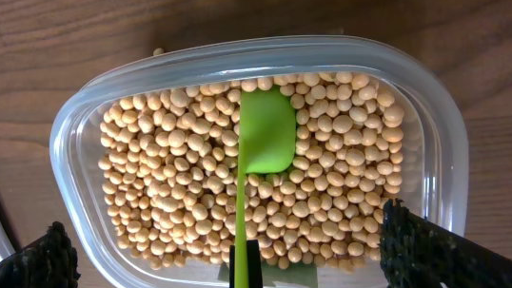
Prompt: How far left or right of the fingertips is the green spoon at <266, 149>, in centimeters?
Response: Something like 2.2 cm to the right.

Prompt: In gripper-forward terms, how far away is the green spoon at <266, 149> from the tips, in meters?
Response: Still 0.046 m.

